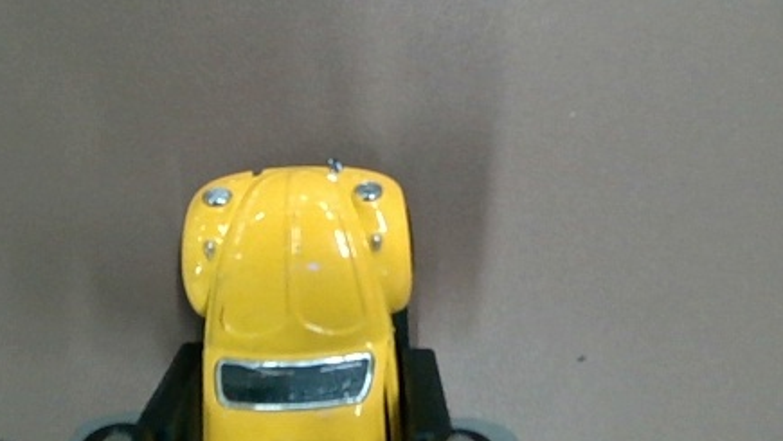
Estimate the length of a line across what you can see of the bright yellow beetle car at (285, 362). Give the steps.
Actual size ≈ 3.5 cm
Opposite edges: (204, 362), (395, 362)
Size in pixels = 395 - 204 = 191 px
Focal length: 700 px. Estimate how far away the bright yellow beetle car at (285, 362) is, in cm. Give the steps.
Depth = focal length × actual size / size in pixels = 700 × 3.5 / 191 = 12.8 cm
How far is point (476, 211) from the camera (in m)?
0.161
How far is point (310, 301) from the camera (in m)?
0.127
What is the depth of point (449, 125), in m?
0.160
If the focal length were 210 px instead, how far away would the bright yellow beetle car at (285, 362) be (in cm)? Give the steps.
Depth = focal length × actual size / size in pixels = 210 × 3.5 / 191 = 3.8 cm
